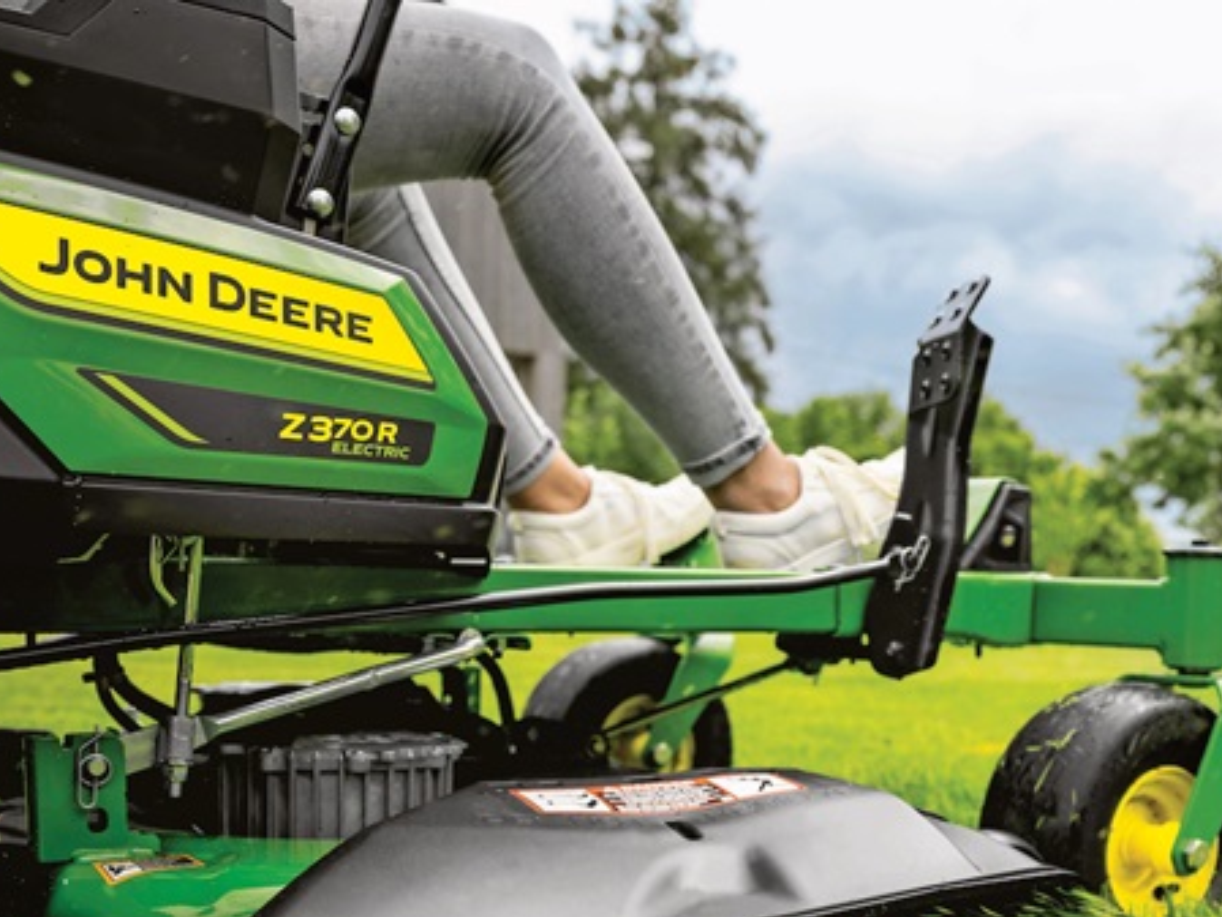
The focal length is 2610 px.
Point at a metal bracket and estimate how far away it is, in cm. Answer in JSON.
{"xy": [932, 491], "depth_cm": 222.3}
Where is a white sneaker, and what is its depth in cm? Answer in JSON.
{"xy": [613, 523], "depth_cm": 220.5}
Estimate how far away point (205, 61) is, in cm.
169.9
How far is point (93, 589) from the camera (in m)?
1.80
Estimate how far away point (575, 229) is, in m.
2.06
